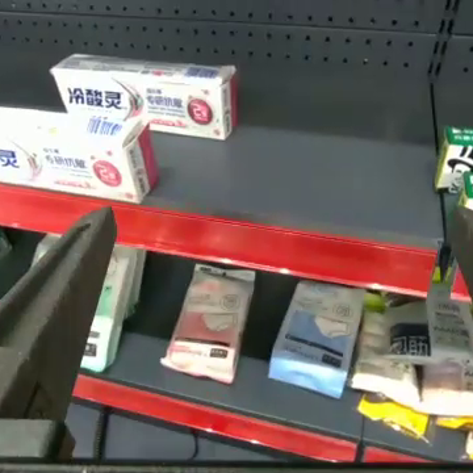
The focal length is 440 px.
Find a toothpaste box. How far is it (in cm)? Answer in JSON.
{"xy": [176, 93], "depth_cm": 43.6}
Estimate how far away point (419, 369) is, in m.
0.67
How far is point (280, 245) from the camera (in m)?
0.36
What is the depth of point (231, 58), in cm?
60.7
